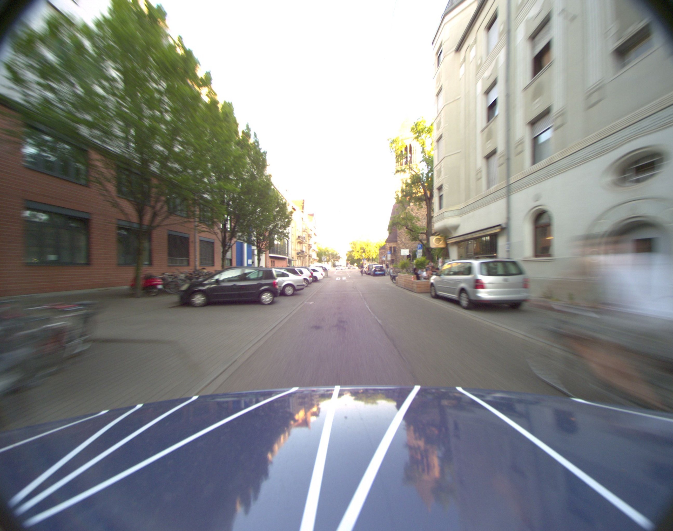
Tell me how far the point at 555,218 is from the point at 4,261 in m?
20.0

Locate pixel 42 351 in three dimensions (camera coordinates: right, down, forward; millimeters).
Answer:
(-3906, 1100, 3124)

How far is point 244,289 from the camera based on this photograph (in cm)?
932

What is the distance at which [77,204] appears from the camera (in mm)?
10781

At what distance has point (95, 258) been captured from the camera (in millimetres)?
11570

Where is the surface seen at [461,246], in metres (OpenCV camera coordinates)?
(8.47, -1.46, 16.22)

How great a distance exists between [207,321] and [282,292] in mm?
5394

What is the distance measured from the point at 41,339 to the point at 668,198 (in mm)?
12534

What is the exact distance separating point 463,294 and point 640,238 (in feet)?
15.3

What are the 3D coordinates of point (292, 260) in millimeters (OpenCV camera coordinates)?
(-10573, -1850, 54996)

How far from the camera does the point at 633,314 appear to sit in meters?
1.78

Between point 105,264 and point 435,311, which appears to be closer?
point 435,311

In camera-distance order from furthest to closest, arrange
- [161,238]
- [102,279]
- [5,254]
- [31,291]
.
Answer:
1. [161,238]
2. [102,279]
3. [31,291]
4. [5,254]

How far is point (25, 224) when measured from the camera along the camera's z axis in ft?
30.0

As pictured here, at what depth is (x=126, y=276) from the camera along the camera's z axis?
13.2 m

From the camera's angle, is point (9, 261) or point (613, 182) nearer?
point (613, 182)

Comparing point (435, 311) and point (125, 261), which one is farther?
point (125, 261)

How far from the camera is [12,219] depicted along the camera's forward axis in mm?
8647

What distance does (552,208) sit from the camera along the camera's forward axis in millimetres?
8833

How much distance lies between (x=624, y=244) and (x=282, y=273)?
41.4 feet

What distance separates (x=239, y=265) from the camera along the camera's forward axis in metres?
29.5

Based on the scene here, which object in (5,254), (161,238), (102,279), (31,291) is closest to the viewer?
(5,254)

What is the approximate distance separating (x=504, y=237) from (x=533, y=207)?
6.75ft
